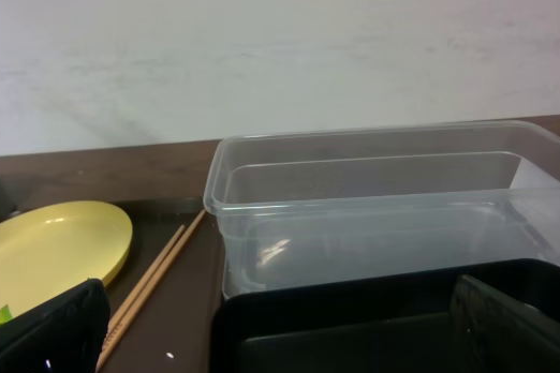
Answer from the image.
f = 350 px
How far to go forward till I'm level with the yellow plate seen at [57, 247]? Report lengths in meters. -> 0.246m
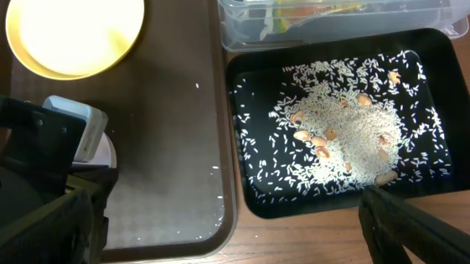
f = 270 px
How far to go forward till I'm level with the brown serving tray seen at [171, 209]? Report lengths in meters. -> 0.173m
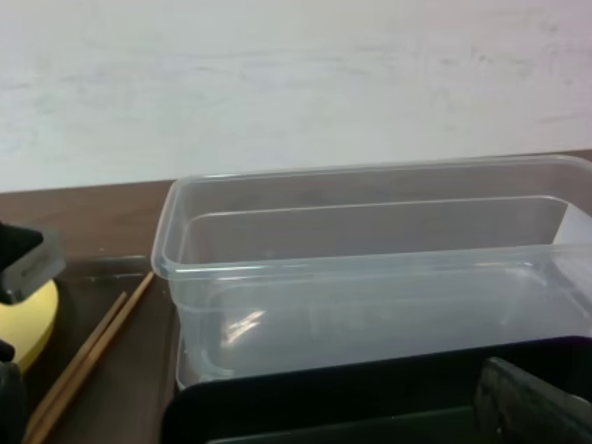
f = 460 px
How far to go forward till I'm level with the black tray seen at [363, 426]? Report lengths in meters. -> 0.124m
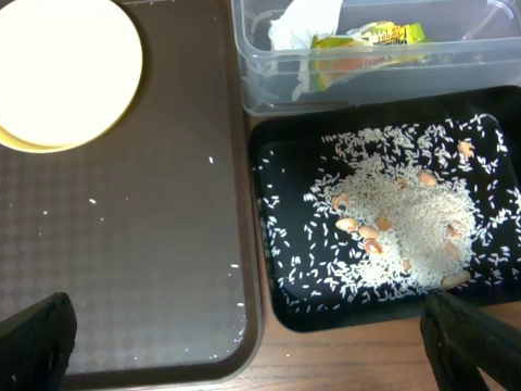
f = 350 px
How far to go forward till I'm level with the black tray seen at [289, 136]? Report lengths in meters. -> 0.271m
